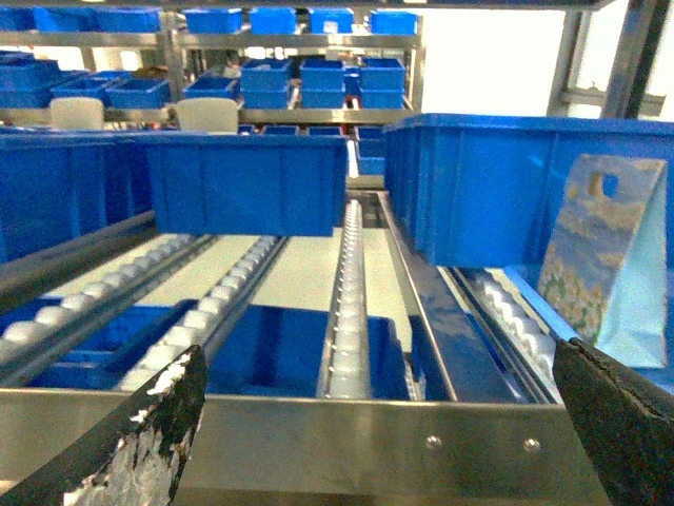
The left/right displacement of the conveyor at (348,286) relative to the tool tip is 5 millimetres left.
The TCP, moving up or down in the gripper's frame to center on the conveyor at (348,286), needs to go 217 millimetres down.
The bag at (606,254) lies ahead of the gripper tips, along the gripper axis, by 200 millimetres.
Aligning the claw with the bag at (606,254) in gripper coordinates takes 189 millimetres right and 88 millimetres down.
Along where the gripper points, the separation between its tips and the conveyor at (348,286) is 349 millimetres.
